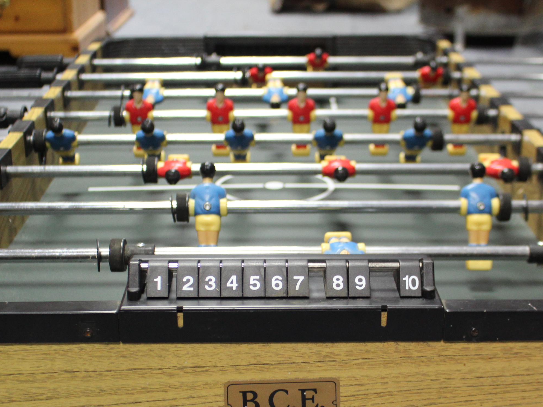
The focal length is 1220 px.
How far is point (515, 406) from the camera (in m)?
0.965
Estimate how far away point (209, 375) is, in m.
0.952
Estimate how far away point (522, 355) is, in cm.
94.7
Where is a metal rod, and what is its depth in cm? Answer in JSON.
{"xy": [170, 204], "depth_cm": 114.6}
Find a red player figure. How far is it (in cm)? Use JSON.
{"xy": [220, 116], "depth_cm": 146.0}
